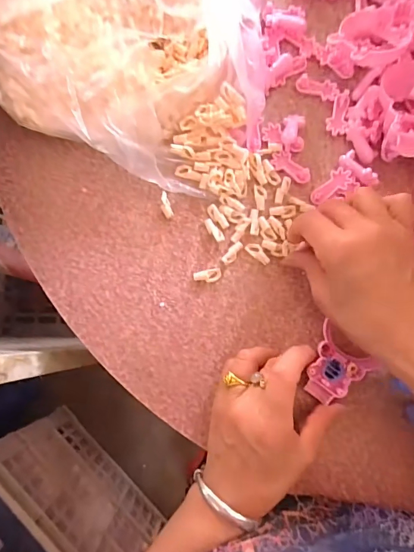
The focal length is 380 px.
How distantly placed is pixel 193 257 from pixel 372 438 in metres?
0.222

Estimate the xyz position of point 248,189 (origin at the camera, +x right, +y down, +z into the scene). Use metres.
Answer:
(0.039, -0.080, 0.357)

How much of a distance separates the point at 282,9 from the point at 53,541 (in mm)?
841

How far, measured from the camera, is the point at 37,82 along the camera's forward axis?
331 millimetres

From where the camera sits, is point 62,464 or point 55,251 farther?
point 62,464

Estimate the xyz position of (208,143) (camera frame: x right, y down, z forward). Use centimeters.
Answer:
(0.1, -12.1, 34.9)

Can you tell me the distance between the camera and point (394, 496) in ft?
1.068

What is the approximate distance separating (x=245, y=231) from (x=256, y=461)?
7.42 inches

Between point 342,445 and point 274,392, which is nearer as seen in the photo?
point 274,392

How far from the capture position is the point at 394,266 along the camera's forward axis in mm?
256

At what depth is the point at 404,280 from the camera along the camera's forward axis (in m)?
0.258

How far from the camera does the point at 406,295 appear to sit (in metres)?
0.257

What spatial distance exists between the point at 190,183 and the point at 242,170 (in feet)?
0.164

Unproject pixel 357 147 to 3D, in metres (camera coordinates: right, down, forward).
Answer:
(0.139, -0.118, 0.355)

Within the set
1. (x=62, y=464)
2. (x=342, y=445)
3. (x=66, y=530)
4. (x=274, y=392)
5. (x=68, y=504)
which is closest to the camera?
(x=274, y=392)

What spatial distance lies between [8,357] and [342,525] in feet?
0.940

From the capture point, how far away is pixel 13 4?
322mm

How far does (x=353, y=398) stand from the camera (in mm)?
337

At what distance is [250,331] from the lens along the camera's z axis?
13.59 inches

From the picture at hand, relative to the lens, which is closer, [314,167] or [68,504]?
[314,167]

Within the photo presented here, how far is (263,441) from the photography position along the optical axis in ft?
0.876

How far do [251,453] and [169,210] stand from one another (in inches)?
8.34

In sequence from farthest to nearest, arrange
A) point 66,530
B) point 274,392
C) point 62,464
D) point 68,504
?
1. point 62,464
2. point 68,504
3. point 66,530
4. point 274,392
